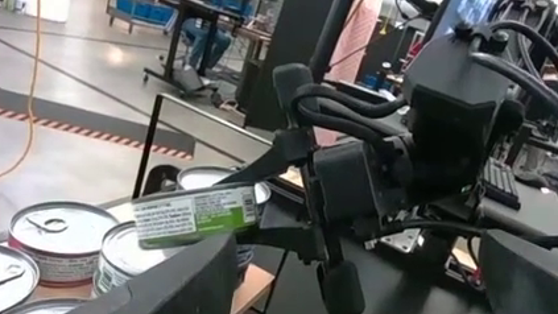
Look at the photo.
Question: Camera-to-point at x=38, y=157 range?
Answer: Approximately 2.43 metres.

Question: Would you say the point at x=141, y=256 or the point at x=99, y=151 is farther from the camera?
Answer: I think the point at x=99, y=151.

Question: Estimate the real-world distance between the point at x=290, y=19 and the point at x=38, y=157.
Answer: ~2.03 metres

